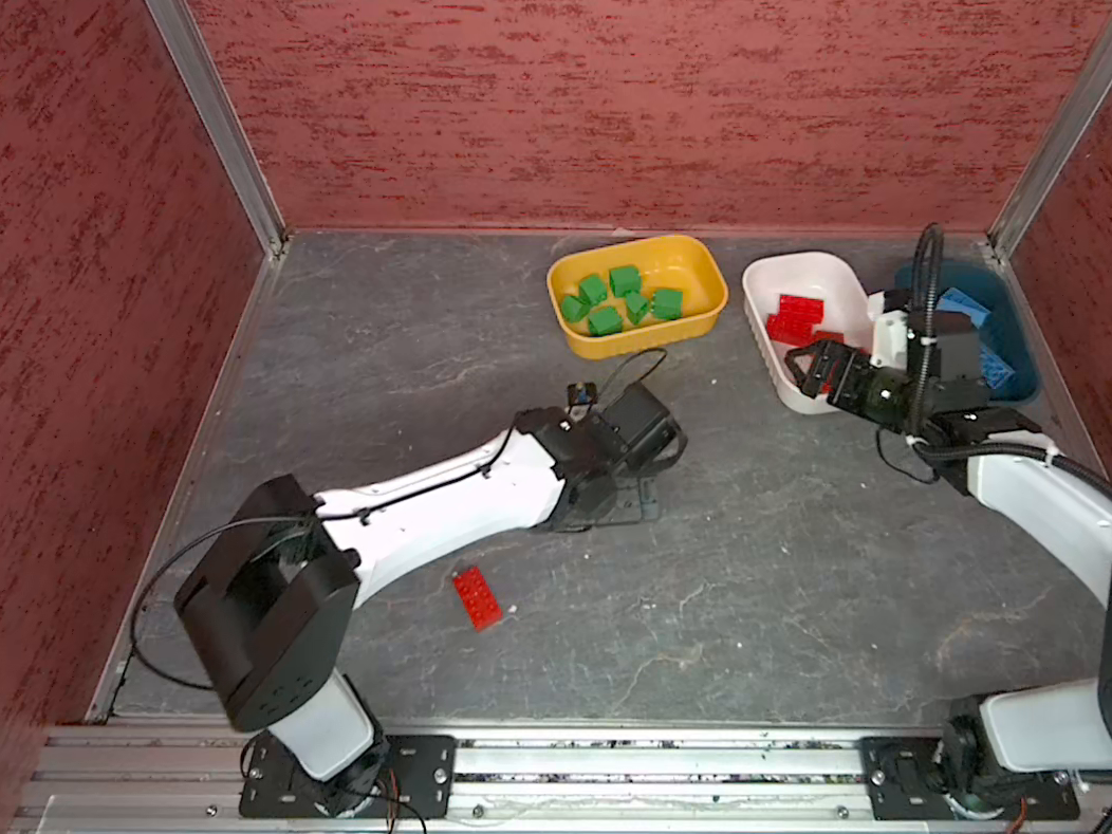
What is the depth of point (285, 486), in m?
0.478
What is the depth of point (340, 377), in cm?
107.3
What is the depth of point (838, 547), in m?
0.915
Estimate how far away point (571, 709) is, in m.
0.802
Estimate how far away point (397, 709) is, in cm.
80.2
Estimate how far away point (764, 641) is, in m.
0.849
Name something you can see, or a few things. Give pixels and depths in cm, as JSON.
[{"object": "red lego brick long", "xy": [482, 607], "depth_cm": 85.3}]
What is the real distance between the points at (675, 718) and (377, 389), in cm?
56.4
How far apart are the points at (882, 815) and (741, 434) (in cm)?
43.3
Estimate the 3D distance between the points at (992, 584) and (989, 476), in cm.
35.4
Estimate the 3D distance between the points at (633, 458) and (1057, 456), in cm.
33.9
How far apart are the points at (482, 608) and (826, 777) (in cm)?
39.4
